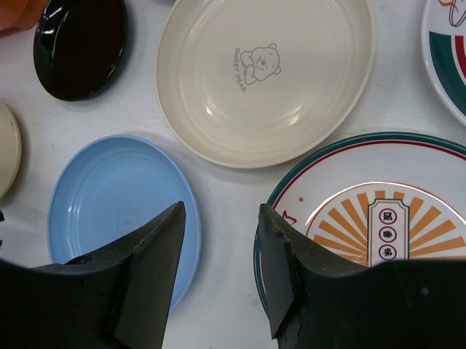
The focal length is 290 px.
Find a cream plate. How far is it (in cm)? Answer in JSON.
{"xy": [259, 78], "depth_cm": 26.8}
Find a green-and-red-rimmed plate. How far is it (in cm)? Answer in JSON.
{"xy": [377, 198], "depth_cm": 22.5}
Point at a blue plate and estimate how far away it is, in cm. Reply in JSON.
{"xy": [121, 179], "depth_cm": 32.0}
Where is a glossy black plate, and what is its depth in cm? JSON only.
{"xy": [80, 40], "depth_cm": 34.7}
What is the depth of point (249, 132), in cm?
27.0
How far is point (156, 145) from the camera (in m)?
0.28
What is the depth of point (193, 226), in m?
0.27
